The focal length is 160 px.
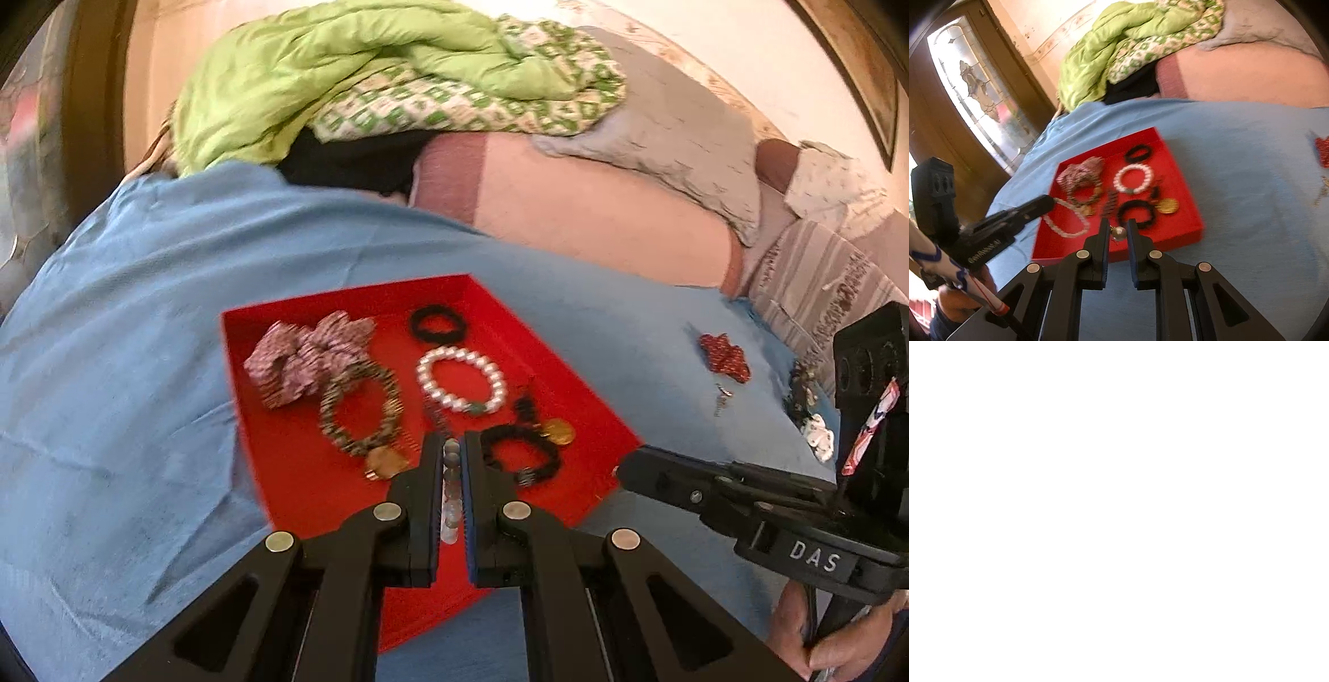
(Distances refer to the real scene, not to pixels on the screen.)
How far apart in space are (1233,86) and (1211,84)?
7.5cm

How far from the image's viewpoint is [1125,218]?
23.1 centimetres

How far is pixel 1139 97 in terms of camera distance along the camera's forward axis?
0.559 m

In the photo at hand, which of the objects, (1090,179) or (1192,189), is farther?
(1090,179)

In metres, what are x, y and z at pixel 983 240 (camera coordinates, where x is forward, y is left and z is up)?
(0.086, 0.102, -0.047)

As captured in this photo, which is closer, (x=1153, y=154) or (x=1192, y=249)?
(x=1192, y=249)

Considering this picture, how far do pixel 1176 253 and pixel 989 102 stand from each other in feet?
3.890

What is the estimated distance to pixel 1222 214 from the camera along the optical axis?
171 mm

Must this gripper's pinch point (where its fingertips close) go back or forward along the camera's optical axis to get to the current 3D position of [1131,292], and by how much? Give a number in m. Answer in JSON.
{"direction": "forward", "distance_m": 0.023}

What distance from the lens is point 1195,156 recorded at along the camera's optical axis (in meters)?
0.258

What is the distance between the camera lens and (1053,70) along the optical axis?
2.992ft

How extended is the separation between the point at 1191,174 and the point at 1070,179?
8.58 inches

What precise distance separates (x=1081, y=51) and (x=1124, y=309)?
81.5 cm

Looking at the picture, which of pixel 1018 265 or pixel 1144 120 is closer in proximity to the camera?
pixel 1018 265

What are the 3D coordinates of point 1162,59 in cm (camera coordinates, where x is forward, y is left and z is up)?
(42.0, -16.0, 41.5)

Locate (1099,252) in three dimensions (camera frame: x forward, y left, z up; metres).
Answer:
(0.082, 0.009, -0.039)

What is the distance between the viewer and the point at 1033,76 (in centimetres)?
88.3

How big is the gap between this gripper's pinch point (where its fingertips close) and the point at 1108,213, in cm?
11.2

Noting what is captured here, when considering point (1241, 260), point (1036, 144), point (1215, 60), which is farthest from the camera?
point (1036, 144)

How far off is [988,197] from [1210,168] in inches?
43.10

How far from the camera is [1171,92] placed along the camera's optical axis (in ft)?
1.541

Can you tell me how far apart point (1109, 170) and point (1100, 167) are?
0.020 m

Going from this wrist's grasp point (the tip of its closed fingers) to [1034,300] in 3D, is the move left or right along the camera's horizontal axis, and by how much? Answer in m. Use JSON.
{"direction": "left", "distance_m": 0.036}

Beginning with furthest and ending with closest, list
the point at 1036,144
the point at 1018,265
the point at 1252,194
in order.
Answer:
the point at 1036,144 → the point at 1018,265 → the point at 1252,194

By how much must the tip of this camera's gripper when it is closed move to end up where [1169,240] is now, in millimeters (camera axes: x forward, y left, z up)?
(23, -53, -25)

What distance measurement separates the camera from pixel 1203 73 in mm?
359

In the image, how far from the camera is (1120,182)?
281 mm
